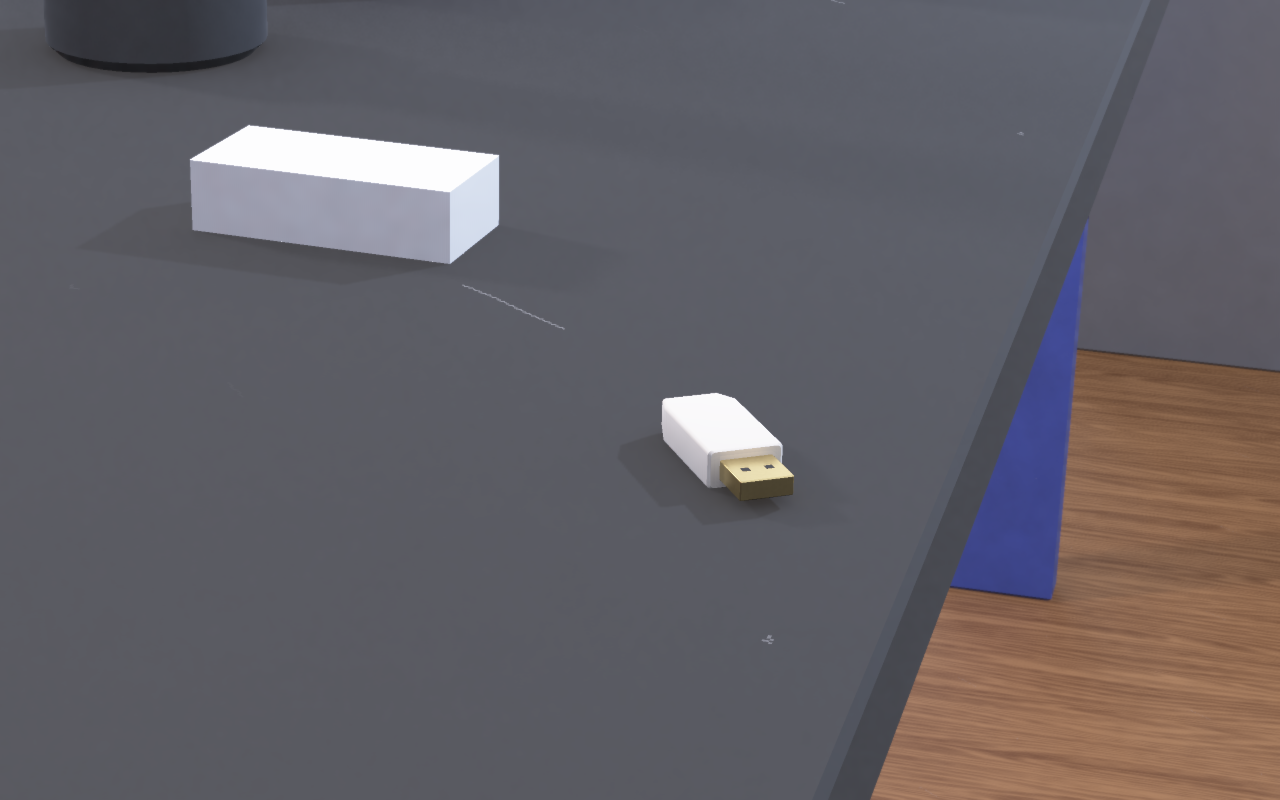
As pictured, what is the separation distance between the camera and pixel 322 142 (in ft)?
2.412

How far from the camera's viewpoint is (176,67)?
87.1cm

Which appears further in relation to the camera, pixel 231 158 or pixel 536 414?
pixel 231 158

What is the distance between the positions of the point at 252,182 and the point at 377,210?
0.117ft

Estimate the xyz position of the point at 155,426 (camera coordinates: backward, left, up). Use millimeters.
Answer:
(-597, 106, -6)

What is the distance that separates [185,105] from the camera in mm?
837

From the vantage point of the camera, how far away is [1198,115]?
10.352 ft

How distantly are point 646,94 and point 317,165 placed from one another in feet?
0.571

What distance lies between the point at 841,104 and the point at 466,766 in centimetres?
43.5

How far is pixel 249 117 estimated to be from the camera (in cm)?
82.7

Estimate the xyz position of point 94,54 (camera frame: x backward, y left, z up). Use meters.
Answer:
(-0.868, 0.174, 0.110)

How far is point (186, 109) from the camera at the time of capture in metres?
0.833

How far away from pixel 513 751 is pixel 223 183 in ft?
0.951

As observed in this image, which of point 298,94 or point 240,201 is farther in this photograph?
point 298,94

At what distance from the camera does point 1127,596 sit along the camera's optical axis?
104.71 inches

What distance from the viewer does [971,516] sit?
62.2 cm

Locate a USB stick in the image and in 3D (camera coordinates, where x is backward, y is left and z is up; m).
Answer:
(726, 446), at (-0.572, -0.018, -0.010)

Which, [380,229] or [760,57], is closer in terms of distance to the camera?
[380,229]
